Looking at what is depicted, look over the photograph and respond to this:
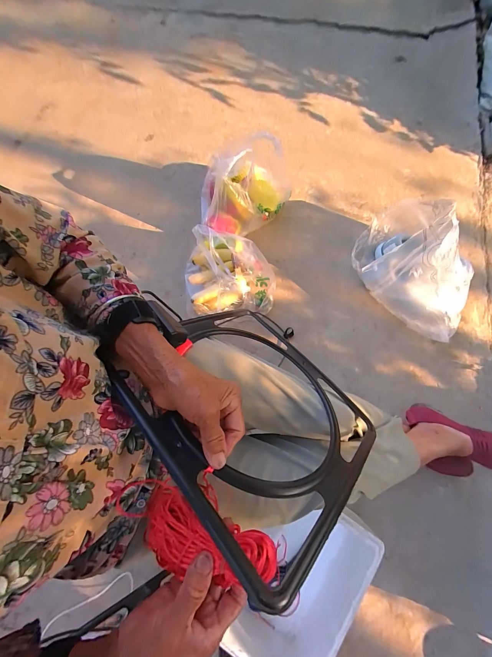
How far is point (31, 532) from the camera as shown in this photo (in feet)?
0.640

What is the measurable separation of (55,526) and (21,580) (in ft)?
0.118

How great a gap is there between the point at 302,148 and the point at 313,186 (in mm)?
178

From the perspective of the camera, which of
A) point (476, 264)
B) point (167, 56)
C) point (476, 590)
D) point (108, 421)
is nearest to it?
point (108, 421)

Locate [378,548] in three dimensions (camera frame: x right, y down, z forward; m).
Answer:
(0.281, 0.466, 0.577)

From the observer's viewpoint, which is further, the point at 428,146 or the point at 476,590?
the point at 428,146

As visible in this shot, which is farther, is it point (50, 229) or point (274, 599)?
point (50, 229)

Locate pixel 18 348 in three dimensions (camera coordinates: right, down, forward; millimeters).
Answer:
(-167, 15, 200)

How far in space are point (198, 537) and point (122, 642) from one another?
0.337ft

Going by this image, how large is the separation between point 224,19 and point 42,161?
54.82 inches

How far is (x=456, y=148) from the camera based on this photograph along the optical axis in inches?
41.33

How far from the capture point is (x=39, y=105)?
106.2 cm

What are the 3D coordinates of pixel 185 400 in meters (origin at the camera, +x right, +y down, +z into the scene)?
(-0.059, 0.071, 0.266)

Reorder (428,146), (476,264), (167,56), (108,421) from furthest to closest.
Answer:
(167,56) → (428,146) → (476,264) → (108,421)

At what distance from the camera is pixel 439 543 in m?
0.702

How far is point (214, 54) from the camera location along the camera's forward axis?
53.55 inches

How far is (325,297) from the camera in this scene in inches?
33.98

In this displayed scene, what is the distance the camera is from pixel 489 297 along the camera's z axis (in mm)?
891

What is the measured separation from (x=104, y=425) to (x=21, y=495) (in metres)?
0.089

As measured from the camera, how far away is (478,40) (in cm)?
123.6

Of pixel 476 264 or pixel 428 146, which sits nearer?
pixel 476 264

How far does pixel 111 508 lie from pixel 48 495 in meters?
0.114

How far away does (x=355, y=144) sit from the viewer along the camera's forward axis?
1.007 meters
